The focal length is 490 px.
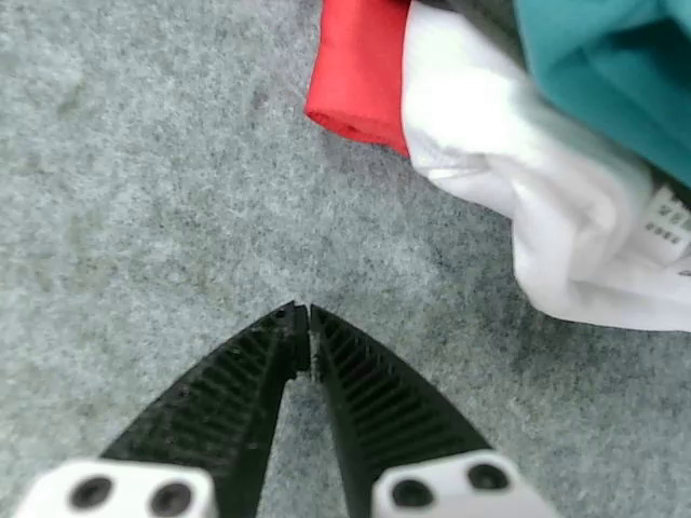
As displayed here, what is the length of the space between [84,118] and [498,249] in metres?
0.119

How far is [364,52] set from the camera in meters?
0.119

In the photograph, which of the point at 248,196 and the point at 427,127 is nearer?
the point at 427,127

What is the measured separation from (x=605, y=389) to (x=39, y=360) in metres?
0.155

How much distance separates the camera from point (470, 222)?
0.141 meters

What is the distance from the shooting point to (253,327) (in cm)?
11.7

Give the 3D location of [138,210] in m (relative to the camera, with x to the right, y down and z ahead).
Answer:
(-0.053, -0.011, 0.130)

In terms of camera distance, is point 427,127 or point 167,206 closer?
point 427,127

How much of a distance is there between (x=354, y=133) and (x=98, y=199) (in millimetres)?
69

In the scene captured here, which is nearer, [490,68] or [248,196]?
[490,68]

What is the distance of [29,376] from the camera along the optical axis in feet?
0.409

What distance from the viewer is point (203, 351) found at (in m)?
0.130

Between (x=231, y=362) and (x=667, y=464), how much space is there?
13.2cm

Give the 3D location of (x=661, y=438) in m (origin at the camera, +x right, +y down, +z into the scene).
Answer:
(0.095, 0.055, 0.144)

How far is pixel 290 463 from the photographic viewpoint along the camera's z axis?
131 millimetres

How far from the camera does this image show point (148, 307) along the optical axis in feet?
0.424

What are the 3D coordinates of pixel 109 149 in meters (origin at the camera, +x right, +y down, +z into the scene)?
(-0.061, -0.027, 0.130)

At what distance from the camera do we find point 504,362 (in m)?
0.140

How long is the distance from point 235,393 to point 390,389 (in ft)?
0.102

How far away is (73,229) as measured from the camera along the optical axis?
0.420ft

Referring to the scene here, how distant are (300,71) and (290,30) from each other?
0.039 ft
